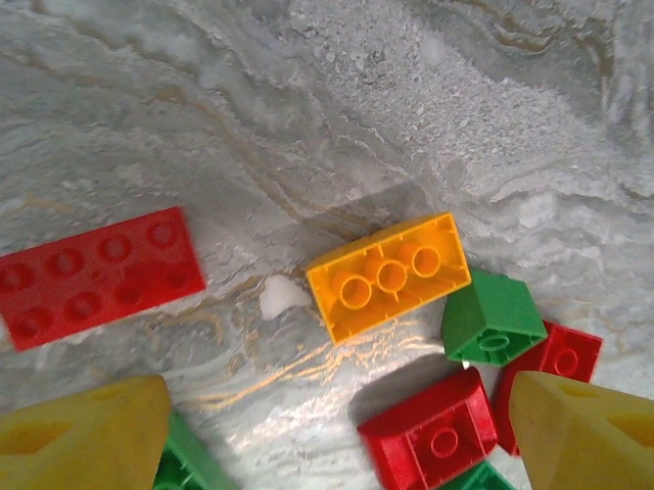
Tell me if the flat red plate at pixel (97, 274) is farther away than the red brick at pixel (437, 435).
No
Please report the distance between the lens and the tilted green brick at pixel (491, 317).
16.4 centimeters
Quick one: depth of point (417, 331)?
18.9 centimeters
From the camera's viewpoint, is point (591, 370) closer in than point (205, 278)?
No
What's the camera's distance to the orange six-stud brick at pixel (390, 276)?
16.3 centimeters
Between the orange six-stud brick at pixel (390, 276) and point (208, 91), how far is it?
10.2 centimeters
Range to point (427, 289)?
16.6 centimeters
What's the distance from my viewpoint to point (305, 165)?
16.8 centimeters
